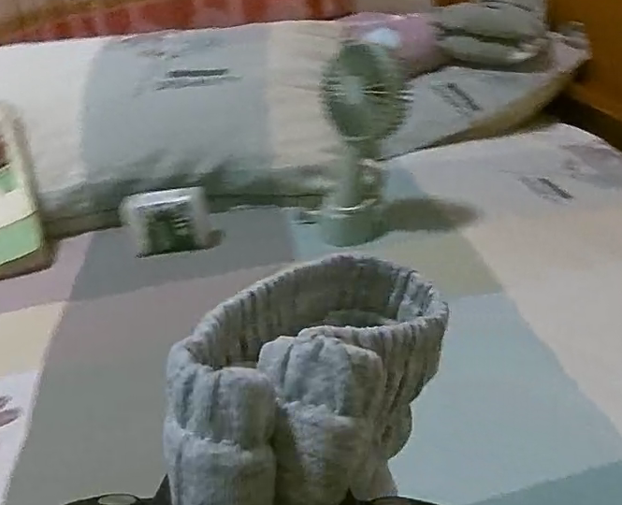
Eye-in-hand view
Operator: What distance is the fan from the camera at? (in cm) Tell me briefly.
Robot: It's about 69.7 cm away.
